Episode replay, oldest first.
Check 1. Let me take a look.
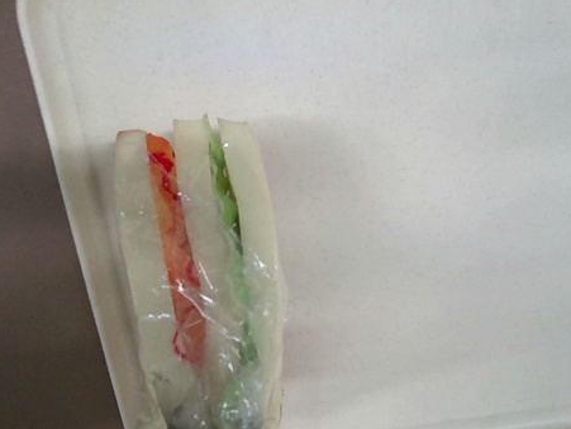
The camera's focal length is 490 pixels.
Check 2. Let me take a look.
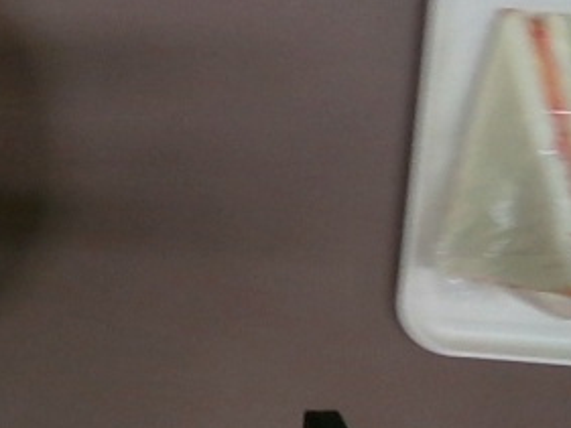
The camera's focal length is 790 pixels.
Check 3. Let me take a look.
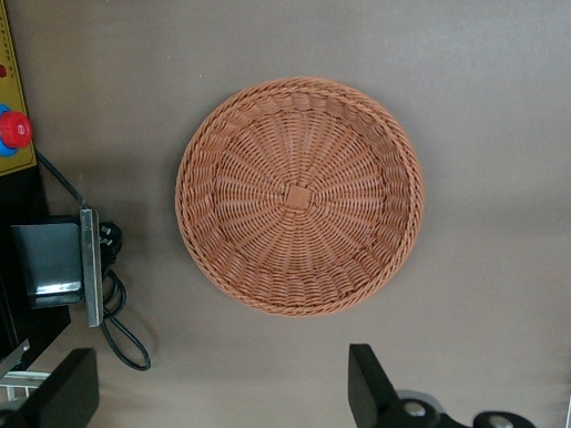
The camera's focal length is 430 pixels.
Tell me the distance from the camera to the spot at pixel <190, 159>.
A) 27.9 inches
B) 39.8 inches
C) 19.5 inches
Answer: C)
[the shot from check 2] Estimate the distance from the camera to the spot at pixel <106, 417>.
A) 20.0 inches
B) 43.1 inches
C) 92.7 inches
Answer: A)
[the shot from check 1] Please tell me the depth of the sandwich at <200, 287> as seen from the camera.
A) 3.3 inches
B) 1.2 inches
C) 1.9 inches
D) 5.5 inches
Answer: D)
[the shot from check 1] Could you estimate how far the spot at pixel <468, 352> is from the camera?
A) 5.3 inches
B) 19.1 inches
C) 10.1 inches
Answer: C)
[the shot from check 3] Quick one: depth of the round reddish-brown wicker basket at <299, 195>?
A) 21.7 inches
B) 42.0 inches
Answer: A)
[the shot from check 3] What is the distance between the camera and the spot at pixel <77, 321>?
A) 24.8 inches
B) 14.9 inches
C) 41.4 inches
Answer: A)
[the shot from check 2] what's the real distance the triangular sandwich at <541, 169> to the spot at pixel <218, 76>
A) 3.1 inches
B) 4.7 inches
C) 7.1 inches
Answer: C)
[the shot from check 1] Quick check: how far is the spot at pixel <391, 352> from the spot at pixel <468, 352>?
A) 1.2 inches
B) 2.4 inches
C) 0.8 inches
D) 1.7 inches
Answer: D)
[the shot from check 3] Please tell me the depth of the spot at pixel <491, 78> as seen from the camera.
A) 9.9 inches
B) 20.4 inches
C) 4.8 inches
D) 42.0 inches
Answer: B)
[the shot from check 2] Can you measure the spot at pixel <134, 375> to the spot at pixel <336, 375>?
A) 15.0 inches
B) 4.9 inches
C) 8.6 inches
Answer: B)
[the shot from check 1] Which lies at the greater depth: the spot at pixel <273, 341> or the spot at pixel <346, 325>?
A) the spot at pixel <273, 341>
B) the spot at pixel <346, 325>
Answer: B)
